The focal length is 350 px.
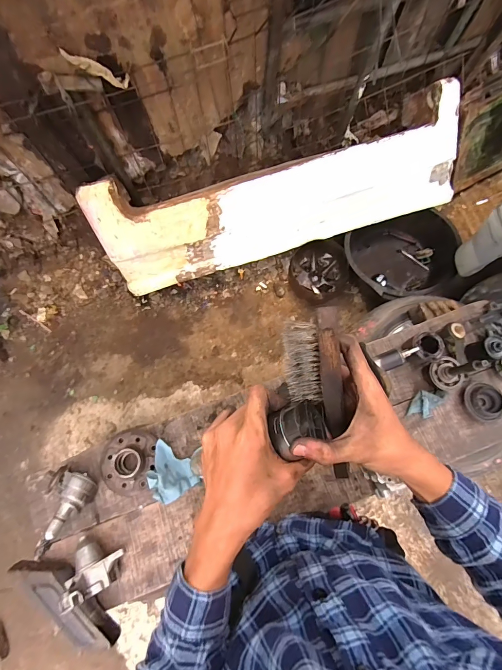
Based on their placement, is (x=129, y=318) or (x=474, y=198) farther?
(x=474, y=198)

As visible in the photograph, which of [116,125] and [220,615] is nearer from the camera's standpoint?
[220,615]

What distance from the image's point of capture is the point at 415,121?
1304 millimetres

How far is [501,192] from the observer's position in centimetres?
160.8

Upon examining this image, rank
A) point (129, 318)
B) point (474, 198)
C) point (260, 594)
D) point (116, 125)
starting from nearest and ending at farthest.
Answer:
point (260, 594)
point (116, 125)
point (129, 318)
point (474, 198)

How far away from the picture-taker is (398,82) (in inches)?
52.98

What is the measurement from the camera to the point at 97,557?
73.3 centimetres

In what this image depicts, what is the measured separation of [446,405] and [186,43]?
114.6 centimetres

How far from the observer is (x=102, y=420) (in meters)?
1.315

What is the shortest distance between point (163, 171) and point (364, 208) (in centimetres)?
80.7

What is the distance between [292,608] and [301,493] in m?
0.532

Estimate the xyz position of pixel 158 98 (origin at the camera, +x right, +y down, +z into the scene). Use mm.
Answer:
(-272, -698, 1018)

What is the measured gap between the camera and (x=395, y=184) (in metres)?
1.334

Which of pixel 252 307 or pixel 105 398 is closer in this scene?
pixel 105 398

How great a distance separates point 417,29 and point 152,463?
1.580 metres

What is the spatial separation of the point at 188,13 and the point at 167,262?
692 mm

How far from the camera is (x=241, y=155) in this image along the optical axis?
142.6cm

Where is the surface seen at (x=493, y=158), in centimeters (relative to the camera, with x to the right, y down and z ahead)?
(107.8, -78.2, 153.5)

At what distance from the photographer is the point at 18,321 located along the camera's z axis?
137.1 cm

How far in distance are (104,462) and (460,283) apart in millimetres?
1457

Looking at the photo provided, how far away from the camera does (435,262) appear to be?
1476 mm

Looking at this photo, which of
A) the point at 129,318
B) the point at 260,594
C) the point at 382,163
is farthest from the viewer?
the point at 129,318

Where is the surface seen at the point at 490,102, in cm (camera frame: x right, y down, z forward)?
(90.9, -88.3, 131.3)
